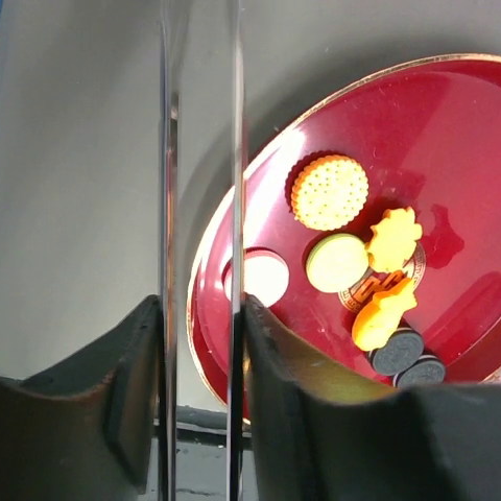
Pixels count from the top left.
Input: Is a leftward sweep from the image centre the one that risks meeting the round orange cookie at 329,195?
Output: No
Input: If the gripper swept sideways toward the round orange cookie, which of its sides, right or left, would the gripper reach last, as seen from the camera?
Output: Right
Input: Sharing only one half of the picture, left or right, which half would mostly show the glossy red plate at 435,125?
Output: Right
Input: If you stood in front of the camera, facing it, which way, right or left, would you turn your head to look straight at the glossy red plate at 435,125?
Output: Left
